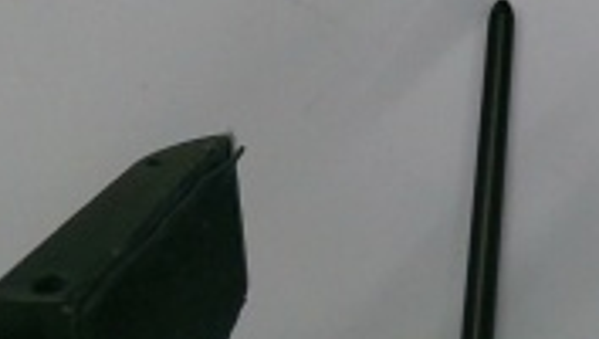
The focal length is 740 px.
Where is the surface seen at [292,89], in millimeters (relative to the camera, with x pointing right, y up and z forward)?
(-1, 23, 214)

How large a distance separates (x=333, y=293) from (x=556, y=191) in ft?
0.202

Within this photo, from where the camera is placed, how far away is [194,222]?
0.088 meters

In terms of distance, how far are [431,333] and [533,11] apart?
0.094m

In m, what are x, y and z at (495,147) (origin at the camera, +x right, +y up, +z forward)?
(0.050, 0.005, 0.181)

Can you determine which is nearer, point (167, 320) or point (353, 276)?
point (167, 320)

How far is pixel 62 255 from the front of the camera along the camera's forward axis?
0.075 meters

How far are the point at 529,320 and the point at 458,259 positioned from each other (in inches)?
0.90

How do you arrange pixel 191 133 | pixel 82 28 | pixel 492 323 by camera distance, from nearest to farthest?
pixel 492 323 < pixel 191 133 < pixel 82 28

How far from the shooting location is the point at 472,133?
191 mm

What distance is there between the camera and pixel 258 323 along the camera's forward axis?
191mm

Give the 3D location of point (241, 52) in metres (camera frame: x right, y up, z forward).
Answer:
(-0.016, 0.035, 0.225)

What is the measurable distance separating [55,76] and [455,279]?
0.140 meters

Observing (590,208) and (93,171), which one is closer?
(590,208)

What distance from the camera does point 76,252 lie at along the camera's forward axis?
75mm

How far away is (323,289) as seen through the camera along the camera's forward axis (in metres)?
0.189

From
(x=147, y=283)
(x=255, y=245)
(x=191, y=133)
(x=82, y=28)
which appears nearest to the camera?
(x=147, y=283)

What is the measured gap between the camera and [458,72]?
0.199 m

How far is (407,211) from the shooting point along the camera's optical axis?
0.189 metres

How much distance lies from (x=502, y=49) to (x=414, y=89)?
0.027 metres

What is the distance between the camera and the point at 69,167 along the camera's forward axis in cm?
22.8

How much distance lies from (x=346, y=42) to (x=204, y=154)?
0.128 metres

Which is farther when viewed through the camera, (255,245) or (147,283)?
(255,245)
